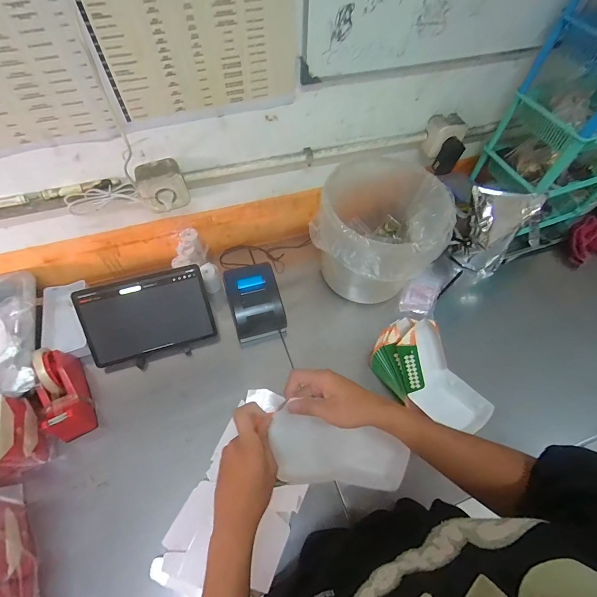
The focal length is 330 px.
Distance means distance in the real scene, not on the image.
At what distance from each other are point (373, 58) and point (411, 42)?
0.070 metres

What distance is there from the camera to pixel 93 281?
79.5 cm

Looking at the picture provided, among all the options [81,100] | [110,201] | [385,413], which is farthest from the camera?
[110,201]

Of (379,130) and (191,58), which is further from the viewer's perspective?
(379,130)

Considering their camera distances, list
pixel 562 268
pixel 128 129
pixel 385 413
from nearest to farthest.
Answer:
pixel 385 413, pixel 128 129, pixel 562 268

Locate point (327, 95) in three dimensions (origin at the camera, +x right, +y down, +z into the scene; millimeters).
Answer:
(54, -376, 622)

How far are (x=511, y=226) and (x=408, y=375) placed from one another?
0.466 m

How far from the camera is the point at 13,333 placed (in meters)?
0.606

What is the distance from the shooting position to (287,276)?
887 millimetres

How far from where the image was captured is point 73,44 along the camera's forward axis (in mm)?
438

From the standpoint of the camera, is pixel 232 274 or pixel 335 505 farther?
pixel 232 274

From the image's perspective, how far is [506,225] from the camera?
793 mm

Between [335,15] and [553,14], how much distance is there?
42.1 centimetres

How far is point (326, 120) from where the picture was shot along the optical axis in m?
0.668

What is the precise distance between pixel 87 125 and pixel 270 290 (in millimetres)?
423

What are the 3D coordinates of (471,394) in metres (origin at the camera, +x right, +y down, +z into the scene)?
(0.326, 0.182, 0.624)

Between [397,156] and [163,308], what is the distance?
0.593 m

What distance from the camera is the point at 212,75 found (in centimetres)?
53.0

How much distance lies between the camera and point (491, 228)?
0.810 meters

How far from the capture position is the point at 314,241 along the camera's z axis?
0.750 meters

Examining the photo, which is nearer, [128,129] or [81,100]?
[81,100]

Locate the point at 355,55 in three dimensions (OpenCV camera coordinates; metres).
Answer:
(0.098, -0.418, 0.576)

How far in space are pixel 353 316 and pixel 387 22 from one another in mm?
585
